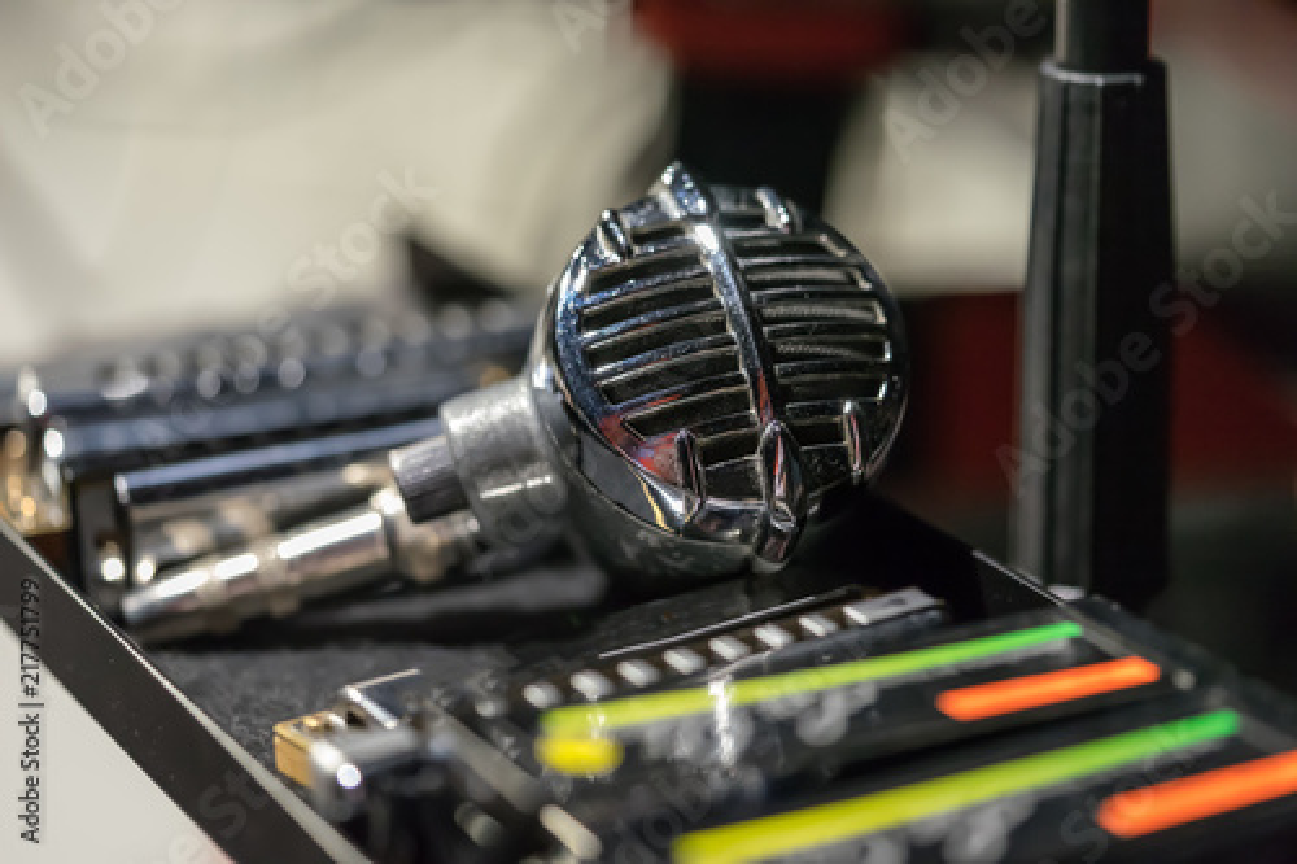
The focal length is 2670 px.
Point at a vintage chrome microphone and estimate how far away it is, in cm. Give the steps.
Pixel: (621, 421)
Edge pixels: (138, 631), (885, 297)
Size in the image = sqrt((885 - 138)^2 + (631 - 297)^2) = 818 px
Physical size: about 13.2 cm
Depth = focal length * physical size / size in the image = 2670 * 13.2 / 818 = 43.1 cm
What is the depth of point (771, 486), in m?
0.421
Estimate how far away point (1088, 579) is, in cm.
47.7
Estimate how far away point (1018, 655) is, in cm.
40.9
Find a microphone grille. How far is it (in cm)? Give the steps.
Pixel: (730, 346)
Edge pixels: (582, 245), (885, 450)
Size in the image = sqrt((885 - 582)^2 + (450 - 245)^2) = 366 px
Physical size: about 5.9 cm
Depth = focal length * physical size / size in the image = 2670 * 5.9 / 366 = 43.0 cm
